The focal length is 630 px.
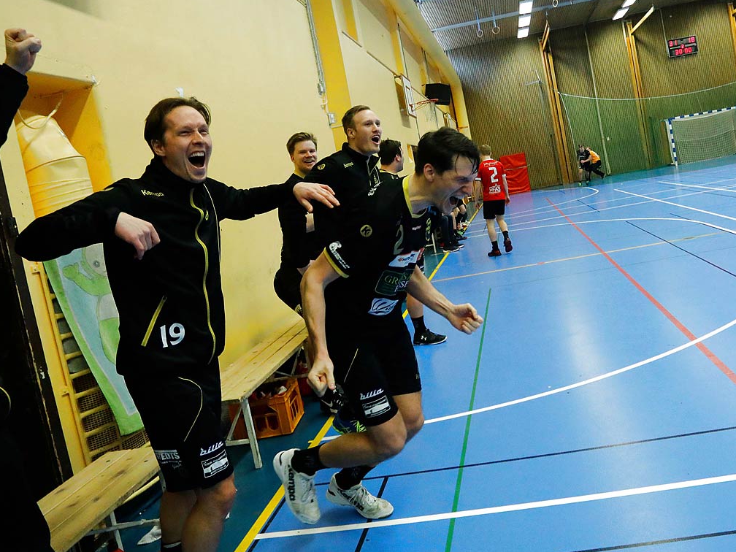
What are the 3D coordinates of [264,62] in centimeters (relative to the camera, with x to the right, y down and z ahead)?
(-117, -250, 730)

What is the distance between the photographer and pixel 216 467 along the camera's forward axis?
2634mm

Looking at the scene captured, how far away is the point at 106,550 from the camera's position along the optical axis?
146 inches

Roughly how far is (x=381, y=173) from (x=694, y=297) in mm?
3960

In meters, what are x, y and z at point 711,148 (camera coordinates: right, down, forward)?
(15.20, -5.61, 25.52)

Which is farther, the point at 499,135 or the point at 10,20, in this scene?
the point at 499,135

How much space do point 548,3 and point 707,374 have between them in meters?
21.5

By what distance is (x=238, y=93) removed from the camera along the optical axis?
6537 mm

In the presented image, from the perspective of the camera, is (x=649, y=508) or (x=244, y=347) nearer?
(x=649, y=508)

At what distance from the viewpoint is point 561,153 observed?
26.9 meters

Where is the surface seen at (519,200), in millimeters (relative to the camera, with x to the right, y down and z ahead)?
(5809, -2890, 23056)

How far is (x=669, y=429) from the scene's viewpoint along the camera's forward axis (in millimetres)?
3434

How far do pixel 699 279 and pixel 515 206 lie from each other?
14500 mm

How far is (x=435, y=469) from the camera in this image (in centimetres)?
372

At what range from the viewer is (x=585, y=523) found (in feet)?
9.21

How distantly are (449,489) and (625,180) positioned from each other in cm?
2207

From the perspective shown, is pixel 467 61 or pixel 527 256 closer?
pixel 527 256

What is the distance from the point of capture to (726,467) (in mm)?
2921

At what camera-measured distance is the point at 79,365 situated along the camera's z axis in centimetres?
408

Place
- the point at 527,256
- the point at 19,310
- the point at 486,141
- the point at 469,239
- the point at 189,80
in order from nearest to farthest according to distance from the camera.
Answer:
1. the point at 19,310
2. the point at 189,80
3. the point at 527,256
4. the point at 469,239
5. the point at 486,141

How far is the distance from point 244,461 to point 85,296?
1540mm

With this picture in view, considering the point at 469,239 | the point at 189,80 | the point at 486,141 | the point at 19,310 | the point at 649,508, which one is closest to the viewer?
the point at 649,508

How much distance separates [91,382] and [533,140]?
84.1 feet
